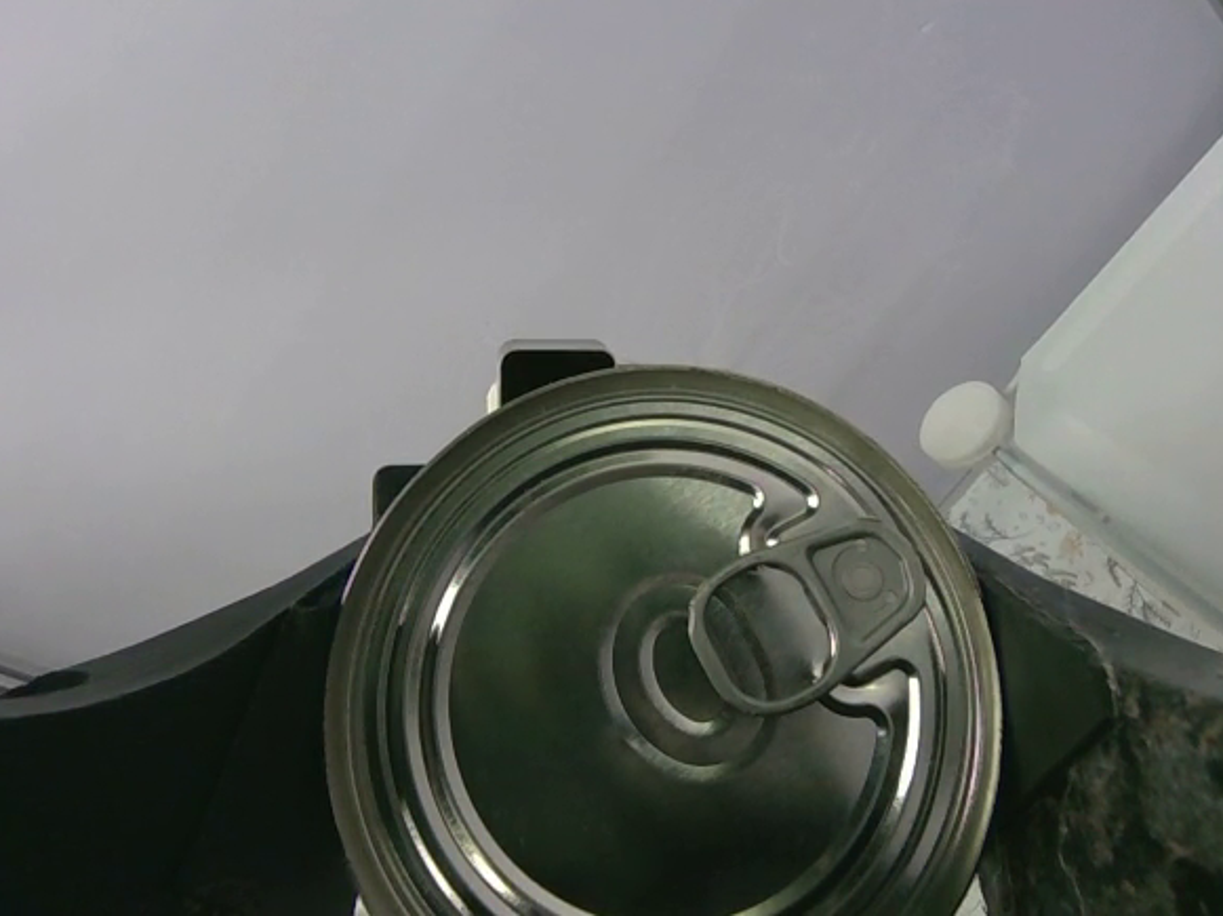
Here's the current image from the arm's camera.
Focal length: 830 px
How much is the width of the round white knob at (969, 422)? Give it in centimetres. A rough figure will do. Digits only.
4

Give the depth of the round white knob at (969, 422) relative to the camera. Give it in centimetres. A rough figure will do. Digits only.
31

